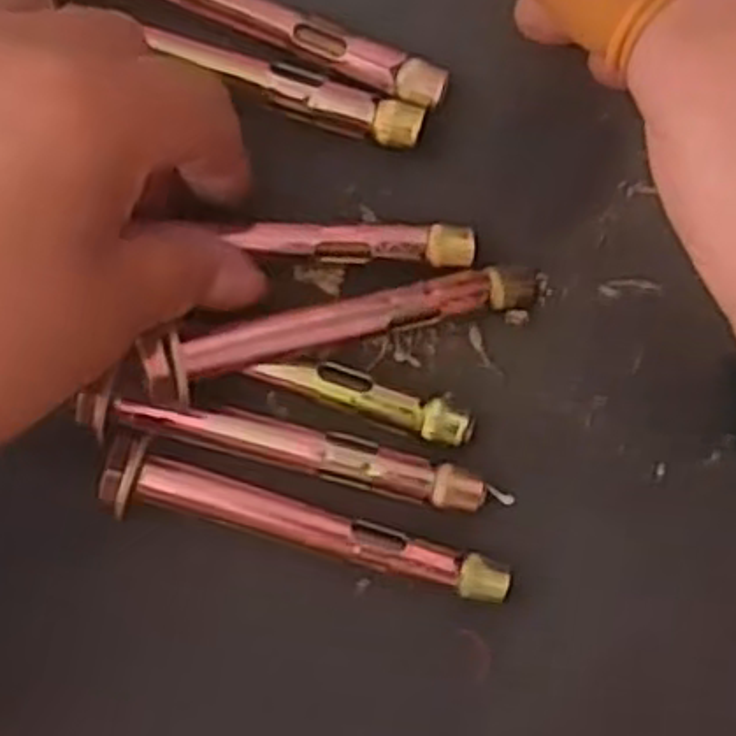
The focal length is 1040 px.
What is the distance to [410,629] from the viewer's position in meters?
0.265

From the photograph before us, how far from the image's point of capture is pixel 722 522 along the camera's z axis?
0.894 ft

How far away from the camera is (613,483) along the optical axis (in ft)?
0.905

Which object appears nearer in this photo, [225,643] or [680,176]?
[680,176]

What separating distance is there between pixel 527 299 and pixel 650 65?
0.084 metres

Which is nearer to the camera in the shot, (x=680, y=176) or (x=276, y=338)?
(x=680, y=176)

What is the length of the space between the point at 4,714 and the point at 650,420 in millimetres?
184

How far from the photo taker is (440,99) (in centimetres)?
27.9

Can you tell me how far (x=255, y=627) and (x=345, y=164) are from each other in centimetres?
12.5

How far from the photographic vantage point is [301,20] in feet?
0.916

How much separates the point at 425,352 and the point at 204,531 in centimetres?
7.5

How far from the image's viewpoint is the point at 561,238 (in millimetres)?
289

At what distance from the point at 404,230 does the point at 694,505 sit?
4.17 inches

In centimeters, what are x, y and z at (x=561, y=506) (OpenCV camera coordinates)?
(5.2, 3.7, 27.4)

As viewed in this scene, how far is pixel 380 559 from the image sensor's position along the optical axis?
0.262m

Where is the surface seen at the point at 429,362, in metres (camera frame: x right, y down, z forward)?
(0.017, -0.001, 0.281)

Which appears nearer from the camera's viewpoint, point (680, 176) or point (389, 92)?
point (680, 176)

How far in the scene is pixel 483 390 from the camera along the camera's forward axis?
27.9cm

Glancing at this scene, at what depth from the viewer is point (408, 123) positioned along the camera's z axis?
27.9 cm

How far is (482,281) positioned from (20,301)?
0.123 metres

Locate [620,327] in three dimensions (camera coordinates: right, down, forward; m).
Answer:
(0.069, -0.011, 0.283)
